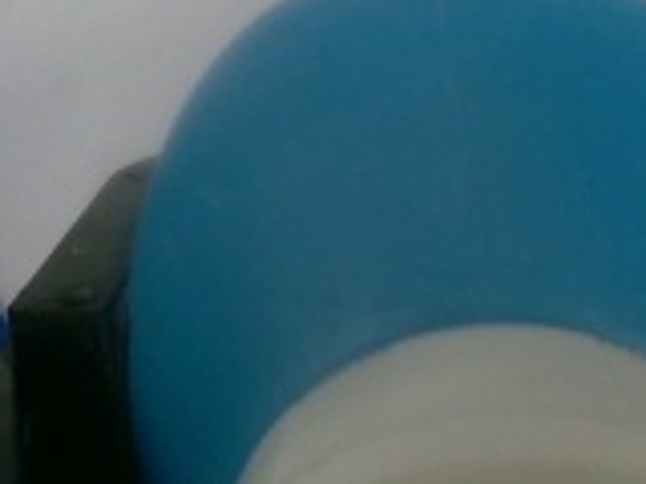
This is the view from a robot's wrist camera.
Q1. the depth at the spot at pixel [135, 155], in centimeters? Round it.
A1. Somewhere near 22 centimeters.

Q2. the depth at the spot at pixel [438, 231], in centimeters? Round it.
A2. Somewhere near 7 centimeters.

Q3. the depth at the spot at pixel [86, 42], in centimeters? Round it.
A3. Somewhere near 21 centimeters.

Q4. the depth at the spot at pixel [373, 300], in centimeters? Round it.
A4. Somewhere near 7 centimeters.

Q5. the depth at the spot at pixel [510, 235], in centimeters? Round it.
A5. Somewhere near 7 centimeters.

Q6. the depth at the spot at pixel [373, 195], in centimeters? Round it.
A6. Somewhere near 7 centimeters.

